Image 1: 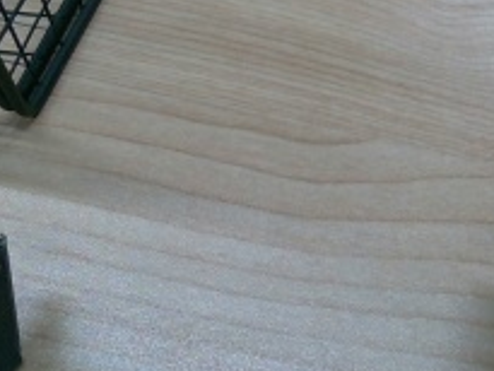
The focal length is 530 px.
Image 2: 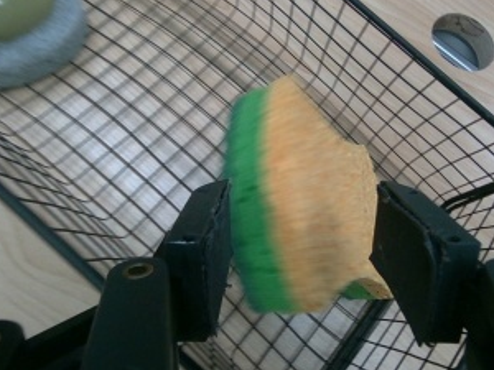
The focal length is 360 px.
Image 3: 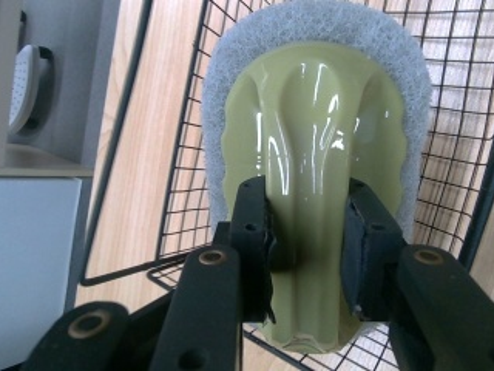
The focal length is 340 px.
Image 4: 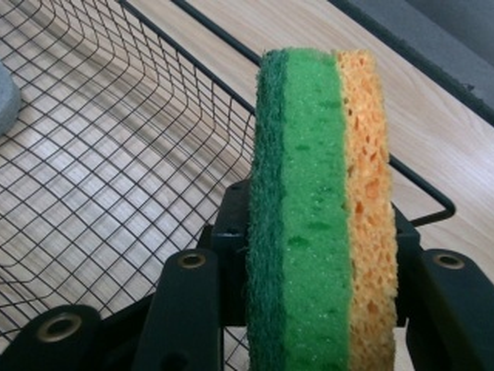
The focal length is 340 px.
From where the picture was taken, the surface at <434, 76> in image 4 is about 114.0 cm away.
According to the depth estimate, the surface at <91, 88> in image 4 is 24.5 cm from the camera.
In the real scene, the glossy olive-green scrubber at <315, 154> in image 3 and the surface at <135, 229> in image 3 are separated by 27.9 cm, point to point.
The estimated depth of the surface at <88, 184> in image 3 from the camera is 132.4 cm.
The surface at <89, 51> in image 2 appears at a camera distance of 21.3 cm.
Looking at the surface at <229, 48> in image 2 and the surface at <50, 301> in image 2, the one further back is the surface at <229, 48> in image 2.
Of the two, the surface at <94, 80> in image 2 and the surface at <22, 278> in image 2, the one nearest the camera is the surface at <22, 278> in image 2.
